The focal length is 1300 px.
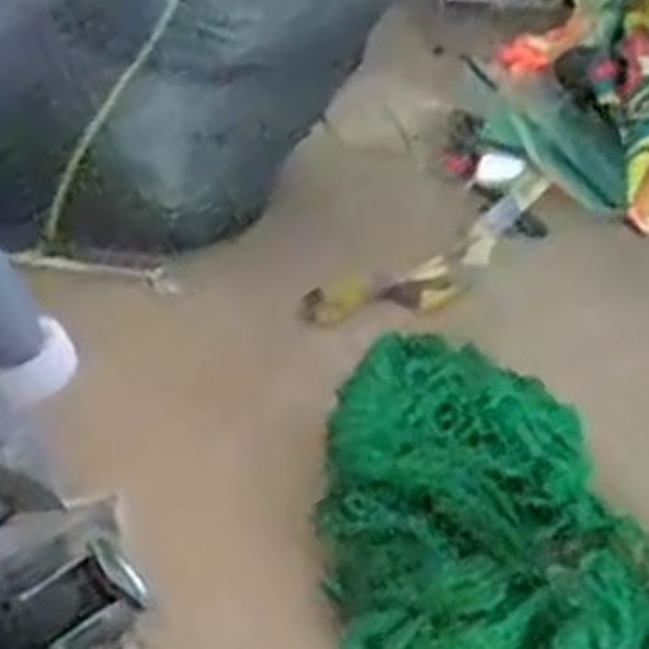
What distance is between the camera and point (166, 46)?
76.63 inches

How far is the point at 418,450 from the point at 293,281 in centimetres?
71.3

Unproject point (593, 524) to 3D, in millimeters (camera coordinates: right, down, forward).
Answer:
(299, 222, 1435)

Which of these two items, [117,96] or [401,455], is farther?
[117,96]

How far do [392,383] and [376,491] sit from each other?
0.130 meters

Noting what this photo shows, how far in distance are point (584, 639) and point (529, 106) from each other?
1.222 m

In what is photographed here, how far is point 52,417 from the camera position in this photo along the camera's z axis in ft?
6.510

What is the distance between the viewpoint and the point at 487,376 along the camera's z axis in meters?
1.540

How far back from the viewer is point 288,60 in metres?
2.074

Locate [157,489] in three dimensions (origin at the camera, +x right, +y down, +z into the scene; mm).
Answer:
(-256, 254, 2000)

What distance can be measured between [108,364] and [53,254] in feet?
0.686

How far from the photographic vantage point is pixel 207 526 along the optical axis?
1.995 metres

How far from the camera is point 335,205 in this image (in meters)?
2.194

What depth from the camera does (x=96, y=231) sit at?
208.0 cm

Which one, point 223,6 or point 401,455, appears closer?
point 401,455

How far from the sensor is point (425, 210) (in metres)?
2.219

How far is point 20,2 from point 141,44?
194mm

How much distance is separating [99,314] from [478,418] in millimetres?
745

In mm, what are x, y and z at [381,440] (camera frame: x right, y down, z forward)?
(65, 131, 1465)

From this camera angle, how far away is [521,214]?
202.4 centimetres
